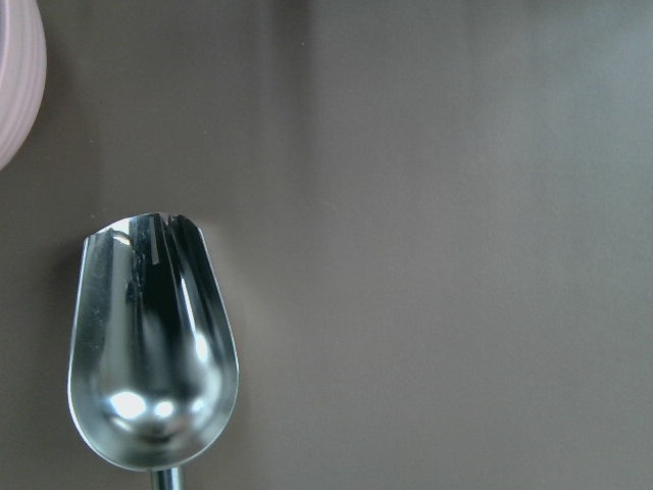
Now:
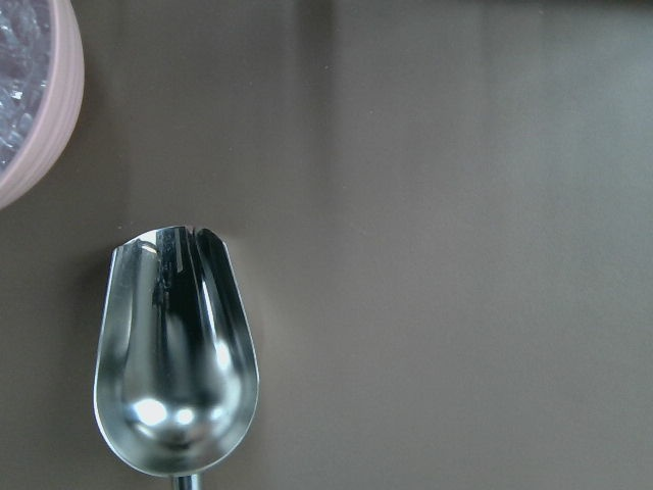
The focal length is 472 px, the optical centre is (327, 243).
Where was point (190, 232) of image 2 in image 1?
[165, 219]
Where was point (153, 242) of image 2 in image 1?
[126, 232]
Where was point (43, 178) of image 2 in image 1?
[11, 166]
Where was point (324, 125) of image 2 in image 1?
[302, 104]
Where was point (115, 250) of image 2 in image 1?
[87, 239]
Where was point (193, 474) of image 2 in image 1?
[173, 467]
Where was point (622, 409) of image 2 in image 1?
[615, 392]
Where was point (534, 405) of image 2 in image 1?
[524, 389]
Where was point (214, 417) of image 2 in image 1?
[195, 408]
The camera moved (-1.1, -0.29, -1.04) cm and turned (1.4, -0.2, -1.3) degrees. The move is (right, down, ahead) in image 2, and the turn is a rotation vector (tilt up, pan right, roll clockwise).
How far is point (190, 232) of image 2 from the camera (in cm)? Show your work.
Match in image 1: (165, 219)
Lens distortion: small
With the camera's turn undone = (165, 219) rotated by (-1.4, 0.2, 1.3) degrees = (167, 227)
Parallax in x = 167 - 190 = -23 px
Pixels from centre = 167 - 327 = -160 px
Depth = (focal length × move right - pixels from centre × move ahead) / parallax = (472 × (-1.1) - (-160) × (-1.04)) / (-23) = (-519.2 - 166.4) / (-23) = -685.6 / (-23) = 29.8 cm
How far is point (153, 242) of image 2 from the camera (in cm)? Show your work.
Match in image 1: (126, 232)
Lens distortion: small
With the camera's turn undone = (126, 232) rotated by (-1.4, 0.2, 1.3) degrees = (128, 239)
Parallax in x = 128 - 153 = -25 px
Pixels from centre = 128 - 327 = -199 px
Depth = (focal length × move right - pixels from centre × move ahead) / parallax = (472 × (-1.1) - (-199) × (-1.04)) / (-25) = (-519.2 - 206.96) / (-25) = -726.16 / (-25) = 29.0 cm
